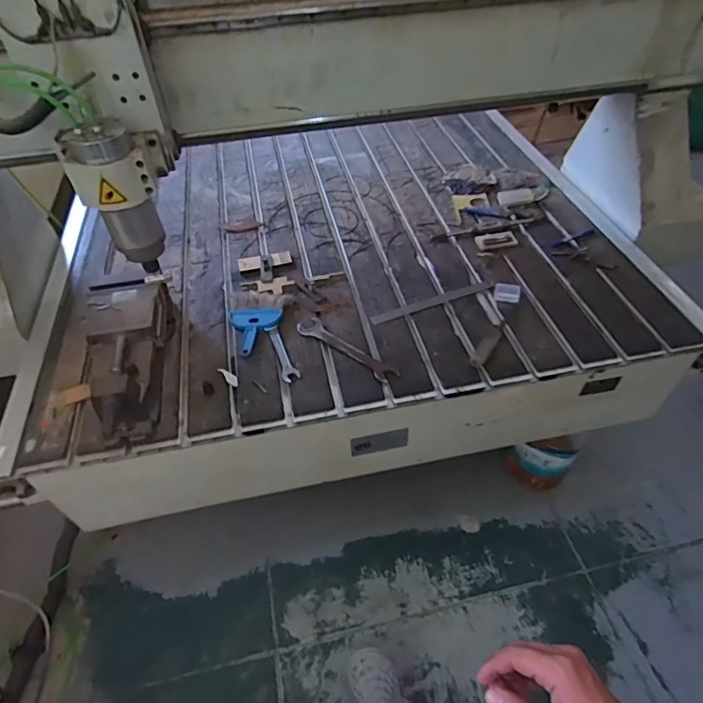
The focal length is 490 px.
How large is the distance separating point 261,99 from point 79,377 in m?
0.691

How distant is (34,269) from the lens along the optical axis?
1245 millimetres

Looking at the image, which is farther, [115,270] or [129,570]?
[129,570]

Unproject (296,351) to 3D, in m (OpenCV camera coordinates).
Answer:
(-0.118, 0.001, 1.047)

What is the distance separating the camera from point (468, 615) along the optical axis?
1376mm

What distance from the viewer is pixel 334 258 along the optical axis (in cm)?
126.1

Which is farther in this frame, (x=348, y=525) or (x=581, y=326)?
(x=348, y=525)

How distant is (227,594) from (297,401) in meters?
0.825

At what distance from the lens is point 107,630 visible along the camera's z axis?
1.377 meters

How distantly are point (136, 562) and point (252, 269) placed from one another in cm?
96.8

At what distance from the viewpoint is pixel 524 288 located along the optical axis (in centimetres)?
115.1

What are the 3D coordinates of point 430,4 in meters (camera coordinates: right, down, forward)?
(0.150, -0.658, 0.925)

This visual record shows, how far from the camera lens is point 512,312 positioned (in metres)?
1.105

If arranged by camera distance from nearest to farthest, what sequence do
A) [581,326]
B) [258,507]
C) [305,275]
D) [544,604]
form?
[581,326] → [305,275] → [544,604] → [258,507]

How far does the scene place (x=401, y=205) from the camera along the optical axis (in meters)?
1.412

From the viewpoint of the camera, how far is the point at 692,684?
4.068 ft

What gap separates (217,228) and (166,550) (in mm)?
981

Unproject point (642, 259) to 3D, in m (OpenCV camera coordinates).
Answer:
(0.704, -0.222, 1.180)

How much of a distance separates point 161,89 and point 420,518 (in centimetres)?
138.2

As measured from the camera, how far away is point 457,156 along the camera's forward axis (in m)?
1.617

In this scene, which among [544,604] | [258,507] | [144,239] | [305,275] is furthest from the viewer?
[258,507]

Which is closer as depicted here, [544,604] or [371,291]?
[371,291]

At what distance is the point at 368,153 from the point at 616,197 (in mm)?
778
